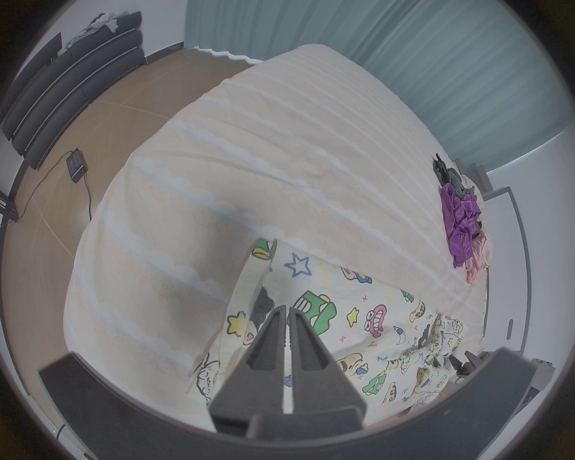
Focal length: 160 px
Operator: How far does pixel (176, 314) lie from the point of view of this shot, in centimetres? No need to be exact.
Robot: 11 cm
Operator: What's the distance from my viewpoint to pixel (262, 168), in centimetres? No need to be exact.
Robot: 18 cm
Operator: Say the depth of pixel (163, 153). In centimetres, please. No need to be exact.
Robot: 15 cm
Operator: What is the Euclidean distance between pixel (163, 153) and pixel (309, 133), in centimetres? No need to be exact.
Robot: 22 cm
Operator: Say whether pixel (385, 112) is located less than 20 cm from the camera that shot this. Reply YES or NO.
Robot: NO
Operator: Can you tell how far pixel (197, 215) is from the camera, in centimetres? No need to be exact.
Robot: 14 cm
